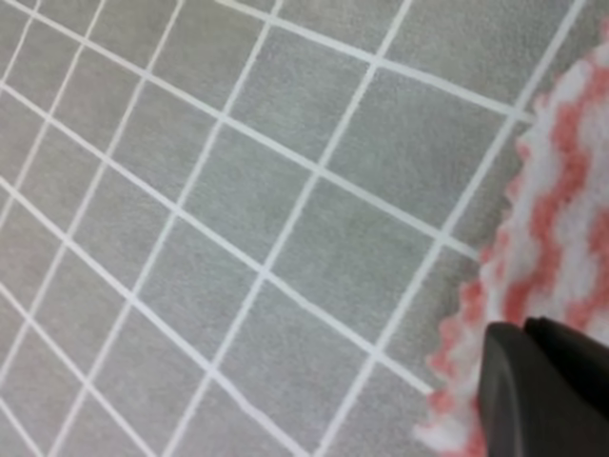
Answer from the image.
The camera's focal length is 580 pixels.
Input: closest to cam between the spot at <270, 368> and the spot at <108, 391>? Use a full sentence.
Output: In the comparison between the spot at <270, 368> and the spot at <108, 391>, the closer to the camera is the spot at <270, 368>.
Input: How far is the spot at <161, 314> located from the spot at <277, 277> (cm)? Round it. Use a full sentence.
Output: Taking depth into account, the spot at <161, 314> and the spot at <277, 277> are 5 centimeters apart.
Input: what depth is the spot at <161, 314> at
(Unit: cm) Round it. Use a full sentence.
Output: From the lens, the spot at <161, 314> is about 22 centimeters away.
Input: Find the depth of the spot at <389, 390>. (Unit: cm) Round it. Use a full sentence.
Output: The estimated depth of the spot at <389, 390> from the camera is 17 centimeters.
Input: Hey, which is nearer the camera, the spot at <166, 99> or the spot at <366, 160>? Use a full sentence.
Output: In the comparison between the spot at <166, 99> and the spot at <366, 160>, the closer to the camera is the spot at <366, 160>.
